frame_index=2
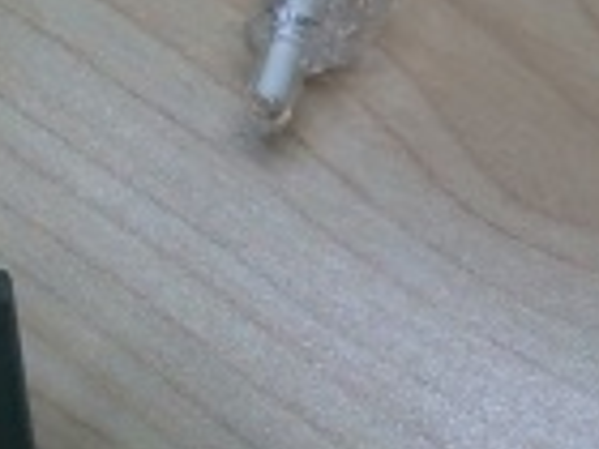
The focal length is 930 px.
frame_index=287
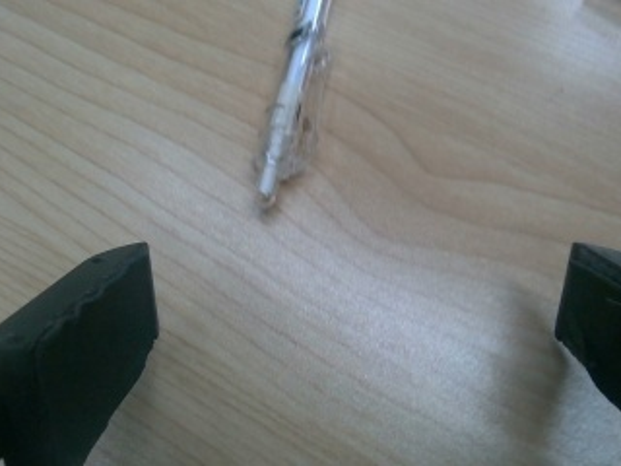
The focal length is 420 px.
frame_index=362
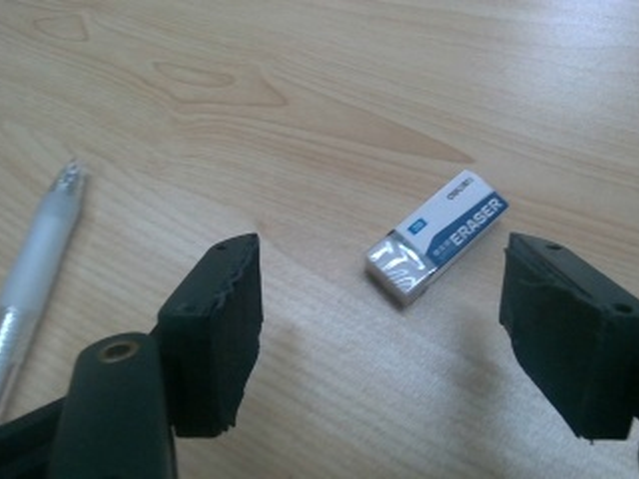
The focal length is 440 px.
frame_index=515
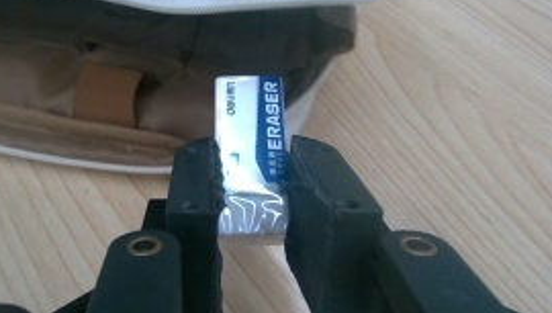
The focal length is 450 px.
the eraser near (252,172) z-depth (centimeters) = 8.9
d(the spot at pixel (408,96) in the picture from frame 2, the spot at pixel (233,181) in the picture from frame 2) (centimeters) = 2.5
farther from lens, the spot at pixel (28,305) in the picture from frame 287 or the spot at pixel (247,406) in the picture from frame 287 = spot at pixel (247,406) in the picture from frame 287
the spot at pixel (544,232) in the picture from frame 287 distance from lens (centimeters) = 11.2
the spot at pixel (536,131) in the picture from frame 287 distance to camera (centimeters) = 12.5
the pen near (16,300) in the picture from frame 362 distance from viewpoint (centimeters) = 13.0
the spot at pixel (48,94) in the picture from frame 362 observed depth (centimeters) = 17.9
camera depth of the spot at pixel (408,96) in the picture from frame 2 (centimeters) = 11.8
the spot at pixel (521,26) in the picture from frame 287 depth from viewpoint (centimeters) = 14.4
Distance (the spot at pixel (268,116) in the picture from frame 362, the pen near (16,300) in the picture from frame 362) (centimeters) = 9.9
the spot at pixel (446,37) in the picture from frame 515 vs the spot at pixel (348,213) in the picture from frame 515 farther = spot at pixel (446,37) in the picture from frame 515
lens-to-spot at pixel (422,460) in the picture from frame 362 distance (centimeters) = 10.8
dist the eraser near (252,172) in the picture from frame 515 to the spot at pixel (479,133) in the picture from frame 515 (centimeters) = 10.8
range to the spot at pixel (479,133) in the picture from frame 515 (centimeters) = 16.6
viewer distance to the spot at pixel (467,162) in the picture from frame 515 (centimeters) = 16.0
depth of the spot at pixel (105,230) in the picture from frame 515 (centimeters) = 14.5
